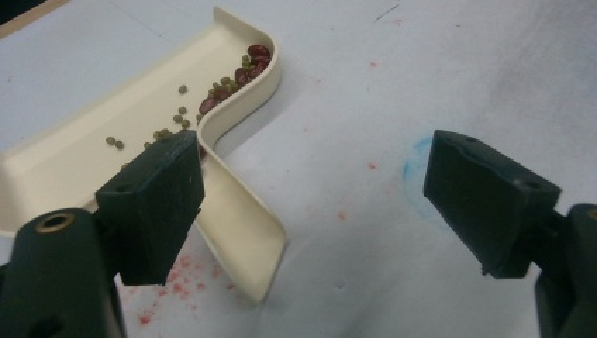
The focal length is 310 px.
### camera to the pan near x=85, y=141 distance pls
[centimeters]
19.4

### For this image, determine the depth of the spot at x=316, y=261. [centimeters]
12.7

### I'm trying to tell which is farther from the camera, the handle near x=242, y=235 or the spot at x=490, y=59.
spot at x=490, y=59

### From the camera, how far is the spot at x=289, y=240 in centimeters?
13.4

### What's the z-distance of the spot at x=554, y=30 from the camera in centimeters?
17.2

